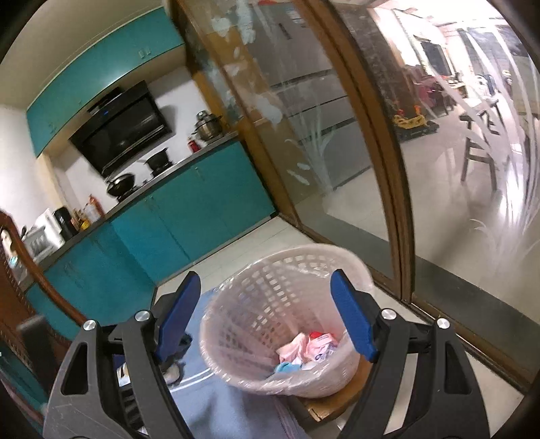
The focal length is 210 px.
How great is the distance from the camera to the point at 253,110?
99.5 cm

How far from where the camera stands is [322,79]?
42.8 cm

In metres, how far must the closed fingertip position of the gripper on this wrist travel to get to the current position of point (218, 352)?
0.232

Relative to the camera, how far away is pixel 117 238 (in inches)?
54.29

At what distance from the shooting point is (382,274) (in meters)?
0.678

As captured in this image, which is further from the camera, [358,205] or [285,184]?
[285,184]

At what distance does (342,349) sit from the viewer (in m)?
0.181

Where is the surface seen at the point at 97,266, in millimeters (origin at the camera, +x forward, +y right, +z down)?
(960, -1072, 298)

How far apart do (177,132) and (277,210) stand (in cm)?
124.9

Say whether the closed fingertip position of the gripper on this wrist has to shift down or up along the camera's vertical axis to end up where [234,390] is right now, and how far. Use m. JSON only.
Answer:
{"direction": "down", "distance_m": 0.215}

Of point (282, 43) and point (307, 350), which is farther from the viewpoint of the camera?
point (282, 43)

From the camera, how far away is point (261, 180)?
170.3cm

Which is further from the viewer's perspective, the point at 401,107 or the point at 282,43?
the point at 282,43

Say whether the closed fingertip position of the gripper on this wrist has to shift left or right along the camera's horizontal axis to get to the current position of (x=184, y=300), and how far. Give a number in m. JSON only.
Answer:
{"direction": "left", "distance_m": 0.041}

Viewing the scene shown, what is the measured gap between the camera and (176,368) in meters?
0.283

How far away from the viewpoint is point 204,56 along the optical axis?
48.39 inches

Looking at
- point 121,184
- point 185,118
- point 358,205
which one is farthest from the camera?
point 185,118

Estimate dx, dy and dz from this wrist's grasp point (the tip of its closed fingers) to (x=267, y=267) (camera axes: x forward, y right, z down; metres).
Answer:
(0.277, -0.001, 0.058)

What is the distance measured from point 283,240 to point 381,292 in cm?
81.2

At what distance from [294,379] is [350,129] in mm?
525

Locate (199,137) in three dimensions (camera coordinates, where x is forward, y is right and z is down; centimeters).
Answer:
(185.7, -66.8, -80.3)

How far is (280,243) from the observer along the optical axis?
1.401 metres

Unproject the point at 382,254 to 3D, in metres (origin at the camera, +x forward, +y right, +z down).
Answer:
(0.625, 0.391, 0.117)

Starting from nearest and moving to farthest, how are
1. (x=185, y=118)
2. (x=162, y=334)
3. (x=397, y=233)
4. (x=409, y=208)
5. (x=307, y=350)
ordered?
(x=162, y=334) < (x=307, y=350) < (x=409, y=208) < (x=397, y=233) < (x=185, y=118)

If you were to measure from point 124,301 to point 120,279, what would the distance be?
168 mm

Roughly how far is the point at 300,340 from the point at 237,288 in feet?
0.616

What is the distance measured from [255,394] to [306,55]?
0.718m
